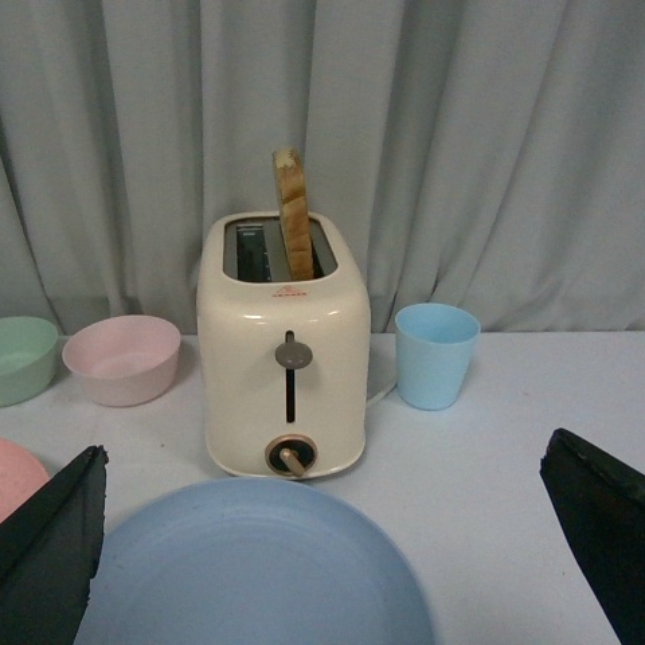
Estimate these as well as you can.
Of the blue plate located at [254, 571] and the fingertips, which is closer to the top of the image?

The fingertips are nearer the top of the image than the blue plate located at [254, 571].

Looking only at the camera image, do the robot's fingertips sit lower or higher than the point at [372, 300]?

The robot's fingertips are lower in the camera image.

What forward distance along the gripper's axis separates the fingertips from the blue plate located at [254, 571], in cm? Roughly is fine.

About 15 cm along the axis.

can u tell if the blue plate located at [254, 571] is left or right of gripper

left

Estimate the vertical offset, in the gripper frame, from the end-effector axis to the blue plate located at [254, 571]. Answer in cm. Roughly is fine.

It's 25 cm down.

